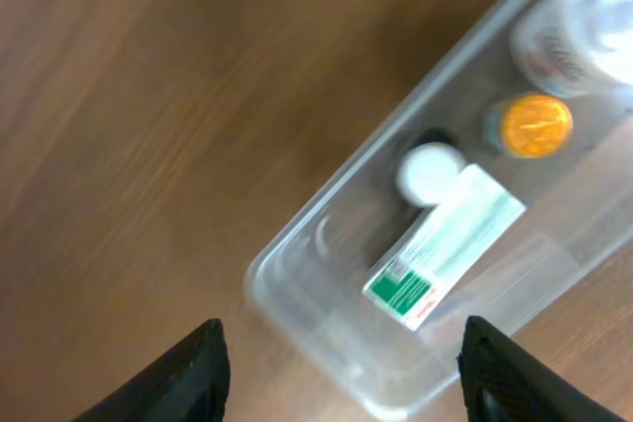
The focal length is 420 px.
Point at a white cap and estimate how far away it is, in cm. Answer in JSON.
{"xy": [433, 165], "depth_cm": 20.6}
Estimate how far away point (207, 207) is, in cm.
34.6
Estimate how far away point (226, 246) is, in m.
0.35
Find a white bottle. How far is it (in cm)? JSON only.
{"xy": [590, 47], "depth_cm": 19.6}
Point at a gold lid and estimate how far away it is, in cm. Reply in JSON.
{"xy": [535, 123], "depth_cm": 25.0}
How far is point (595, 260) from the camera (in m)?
0.32
